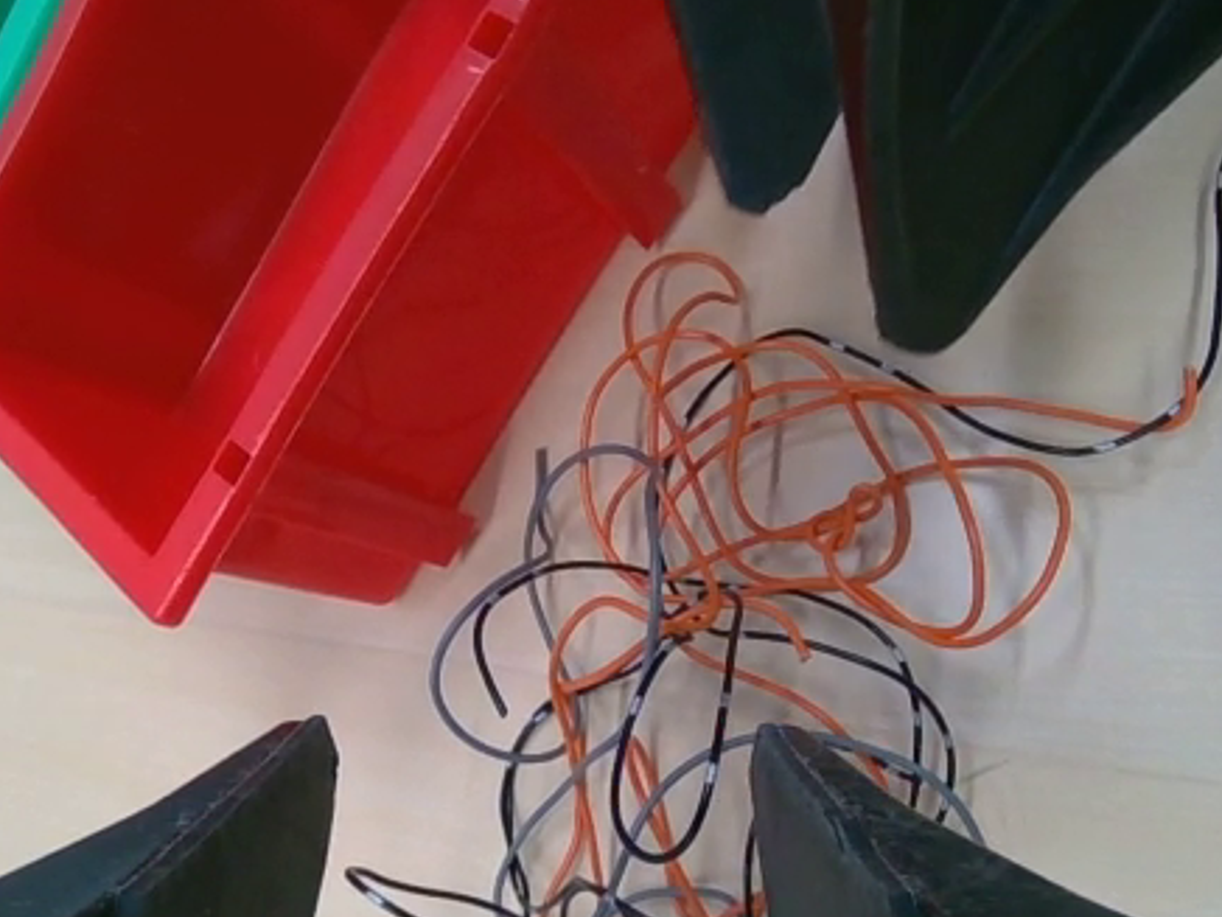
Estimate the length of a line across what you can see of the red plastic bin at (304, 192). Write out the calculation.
True span: about 13.2 cm
Edges: (27, 89), (546, 354)
Span in the image = sqrt((546 - 27)^2 + (354 - 89)^2) = 583 px
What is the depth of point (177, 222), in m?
0.286
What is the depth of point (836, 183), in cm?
23.9
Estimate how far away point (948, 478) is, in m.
0.220
